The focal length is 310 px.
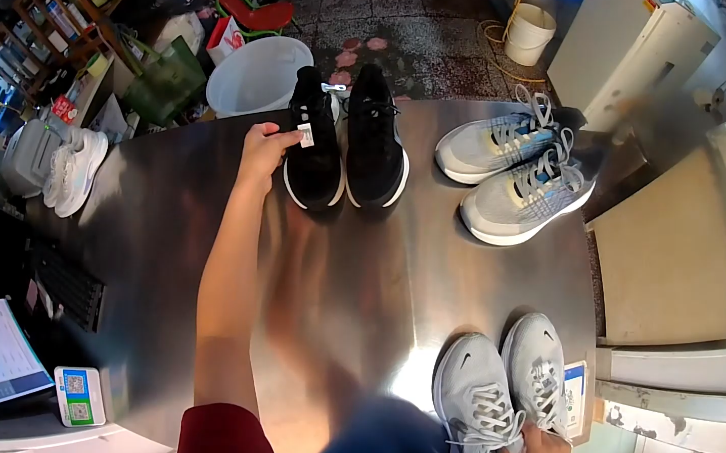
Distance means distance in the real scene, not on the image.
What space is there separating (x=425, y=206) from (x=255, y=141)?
142.0cm

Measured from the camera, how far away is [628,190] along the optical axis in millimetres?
1283

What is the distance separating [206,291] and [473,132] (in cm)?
47.1

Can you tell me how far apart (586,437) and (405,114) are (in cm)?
172.9

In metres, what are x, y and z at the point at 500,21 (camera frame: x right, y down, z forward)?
(1.153, -1.716, 2.011)

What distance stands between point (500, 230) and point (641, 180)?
4.973 feet

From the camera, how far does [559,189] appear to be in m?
0.42

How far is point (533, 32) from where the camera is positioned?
1.57m

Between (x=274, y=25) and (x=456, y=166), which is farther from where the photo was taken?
(x=274, y=25)

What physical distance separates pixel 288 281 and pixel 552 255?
159.6 centimetres

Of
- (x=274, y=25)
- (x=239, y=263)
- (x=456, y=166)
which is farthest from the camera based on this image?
(x=274, y=25)

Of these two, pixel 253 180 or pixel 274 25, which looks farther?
pixel 274 25

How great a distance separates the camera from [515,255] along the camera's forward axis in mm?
1657

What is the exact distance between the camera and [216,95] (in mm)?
1252

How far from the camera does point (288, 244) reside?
54.9 centimetres

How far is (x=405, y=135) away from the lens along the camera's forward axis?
1.70 m

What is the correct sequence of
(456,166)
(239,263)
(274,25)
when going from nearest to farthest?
1. (239,263)
2. (456,166)
3. (274,25)

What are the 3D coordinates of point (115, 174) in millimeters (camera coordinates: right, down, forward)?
(-716, -146, 682)

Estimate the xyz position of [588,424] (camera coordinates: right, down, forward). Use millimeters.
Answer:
(409, 366, 367)

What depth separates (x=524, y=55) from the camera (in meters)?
1.71

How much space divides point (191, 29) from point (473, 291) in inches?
83.24

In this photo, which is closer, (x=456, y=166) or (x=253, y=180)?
(x=253, y=180)

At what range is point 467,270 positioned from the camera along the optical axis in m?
1.73
